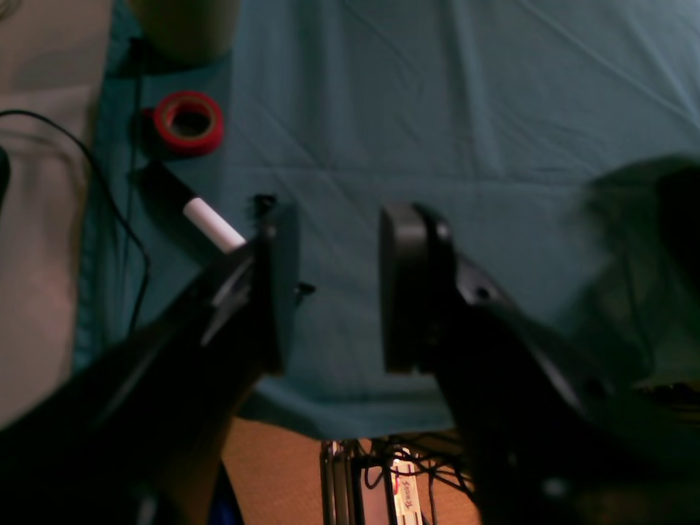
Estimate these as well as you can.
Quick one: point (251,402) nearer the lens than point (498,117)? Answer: Yes.
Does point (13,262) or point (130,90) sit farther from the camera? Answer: Point (130,90).
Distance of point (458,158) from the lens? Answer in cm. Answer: 34.6 cm.
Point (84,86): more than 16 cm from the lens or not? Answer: Yes.
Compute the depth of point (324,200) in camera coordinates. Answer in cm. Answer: 31.0 cm.
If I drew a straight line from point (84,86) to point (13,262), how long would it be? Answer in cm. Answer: 14.1 cm.
